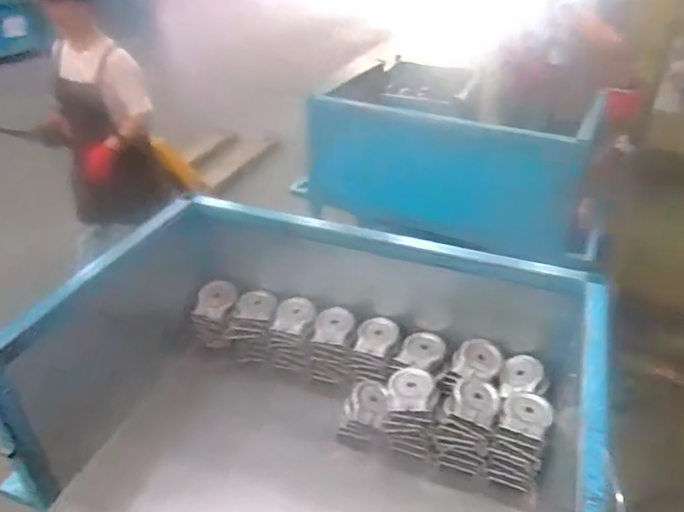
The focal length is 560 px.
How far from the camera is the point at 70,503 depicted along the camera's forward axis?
3.551 ft

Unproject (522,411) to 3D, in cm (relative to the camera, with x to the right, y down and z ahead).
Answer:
(36.2, 31.3, 111.7)

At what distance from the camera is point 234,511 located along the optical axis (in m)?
1.109

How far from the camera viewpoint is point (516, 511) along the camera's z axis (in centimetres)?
108.0

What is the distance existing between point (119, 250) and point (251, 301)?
1.234 feet

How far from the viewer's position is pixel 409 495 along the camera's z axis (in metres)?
1.110

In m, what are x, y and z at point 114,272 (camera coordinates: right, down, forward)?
(-0.457, 0.034, 1.129)

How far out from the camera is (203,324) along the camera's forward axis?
137.3 cm

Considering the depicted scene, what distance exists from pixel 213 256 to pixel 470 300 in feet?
2.179

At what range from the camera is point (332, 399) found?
48.88 inches

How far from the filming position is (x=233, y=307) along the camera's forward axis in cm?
142.4

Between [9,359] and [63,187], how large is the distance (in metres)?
0.319

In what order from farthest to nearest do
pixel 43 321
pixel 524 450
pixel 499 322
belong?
pixel 499 322 > pixel 524 450 > pixel 43 321

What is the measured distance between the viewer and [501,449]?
1101mm

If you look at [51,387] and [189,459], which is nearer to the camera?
[51,387]

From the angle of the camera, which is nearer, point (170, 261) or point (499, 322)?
point (170, 261)

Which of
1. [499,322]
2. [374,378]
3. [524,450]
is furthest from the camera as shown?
[499,322]

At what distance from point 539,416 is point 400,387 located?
0.284 metres

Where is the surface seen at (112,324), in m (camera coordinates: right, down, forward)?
(-0.467, 0.141, 1.142)

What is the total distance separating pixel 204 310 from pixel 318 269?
0.341m

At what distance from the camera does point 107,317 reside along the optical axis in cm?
112.6

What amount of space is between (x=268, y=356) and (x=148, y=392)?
277 millimetres

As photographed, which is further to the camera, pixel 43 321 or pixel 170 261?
pixel 170 261
